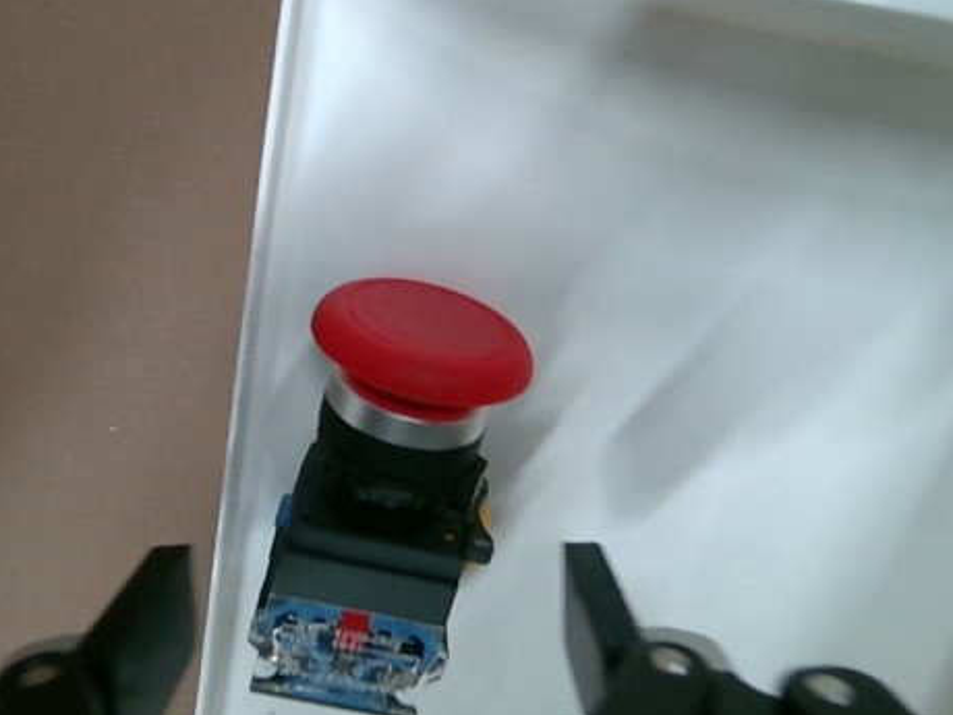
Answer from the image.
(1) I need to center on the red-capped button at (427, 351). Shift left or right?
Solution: right
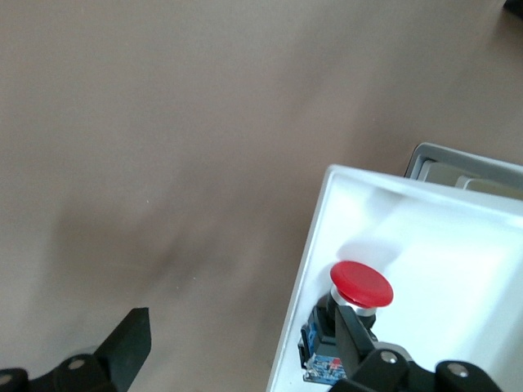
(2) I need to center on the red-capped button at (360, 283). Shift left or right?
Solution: right
